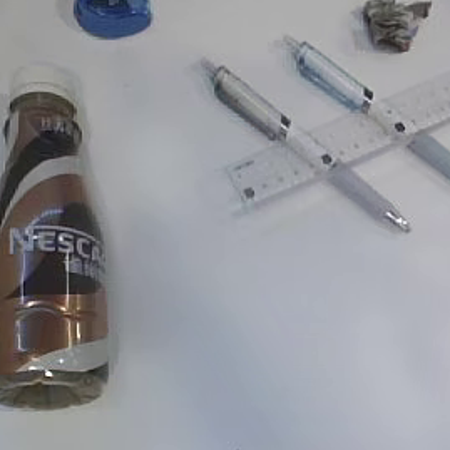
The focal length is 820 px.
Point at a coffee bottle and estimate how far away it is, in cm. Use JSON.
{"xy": [44, 323], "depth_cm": 34.7}
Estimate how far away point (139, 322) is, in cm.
41.4
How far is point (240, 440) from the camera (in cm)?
40.6
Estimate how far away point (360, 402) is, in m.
0.423
